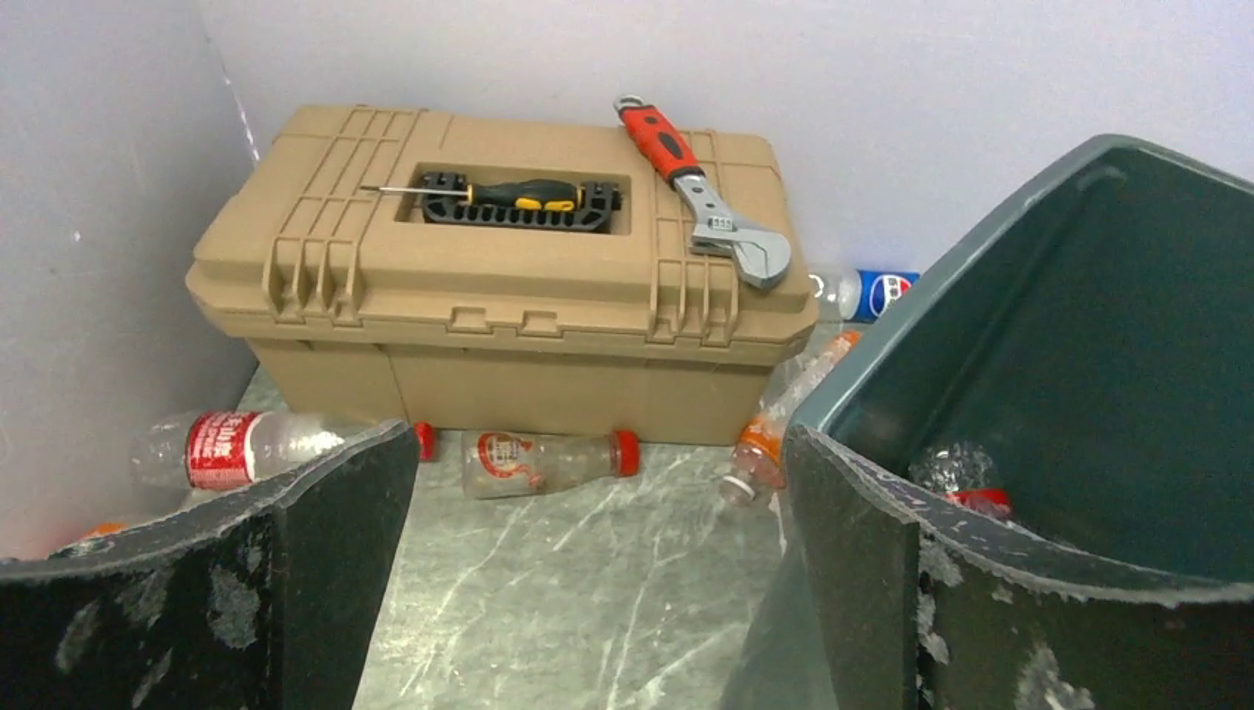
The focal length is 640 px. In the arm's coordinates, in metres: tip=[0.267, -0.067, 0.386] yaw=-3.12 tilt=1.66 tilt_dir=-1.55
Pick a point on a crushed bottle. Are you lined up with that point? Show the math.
Crushed bottle: pixel (515, 465)
Going straight down, the gripper lands at: (572, 675)
Error right in the image ≈ -0.053 m
Error up in the image ≈ 0.204 m
Image right, in the arm's axes = (cos(yaw), sin(yaw)) = (cos(-3.12), sin(-3.12)) = (-1.000, -0.022)
Image up, in the arm's axes = (-sin(yaw), cos(yaw)) = (0.022, -1.000)
Move = error right × image right + error up × image up = -0.053 × (-1.000, -0.022) + 0.204 × (0.022, -1.000) = (0.057, -0.203) m
New position = tip + move = (0.267, -0.067) + (0.057, -0.203) = (0.324, -0.270) m
Distance to move = √(0.057² + (-0.203)²) = 0.211 m
Lined up (within 0.02 m)? 0.211 ≥ 0.02, so no
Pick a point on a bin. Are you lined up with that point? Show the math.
Bin: pixel (1059, 351)
Going straight down, the gripper lands at: (572, 675)
Error right in the image ≈ 0.298 m
Error up in the image ≈ 0.196 m
Image right, in the arm's axes = (cos(yaw), sin(yaw)) = (cos(-3.12), sin(-3.12)) = (-1.000, -0.022)
Image up, in the arm's axes = (-sin(yaw), cos(yaw)) = (0.022, -1.000)
Move = error right × image right + error up × image up = 0.298 × (-1.000, -0.022) + 0.196 × (0.022, -1.000) = (-0.294, -0.203) m
New position = tip + move = (0.267, -0.067) + (-0.294, -0.203) = (-0.027, -0.270) m
Distance to move = √((-0.294)² + (-0.203)²) = 0.357 m
Lined up (within 0.02 m)? 0.357 ≥ 0.02, so no
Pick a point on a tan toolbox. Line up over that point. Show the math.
Tan toolbox: pixel (454, 326)
Going straight down, the gripper lands at: (572, 675)
Error right in the image ≈ -0.095 m
Error up in the image ≈ 0.230 m
Image right, in the arm's axes = (cos(yaw), sin(yaw)) = (cos(-3.12), sin(-3.12)) = (-1.000, -0.022)
Image up, in the arm's axes = (-sin(yaw), cos(yaw)) = (0.022, -1.000)
Move = error right × image right + error up × image up = -0.095 × (-1.000, -0.022) + 0.230 × (0.022, -1.000) = (0.100, -0.228) m
New position = tip + move = (0.267, -0.067) + (0.100, -0.228) = (0.367, -0.295) m
Distance to move = √(0.100² + (-0.228)²) = 0.249 m
Lined up to begin with (within 0.02 m)? 0.249 ≥ 0.02, so no
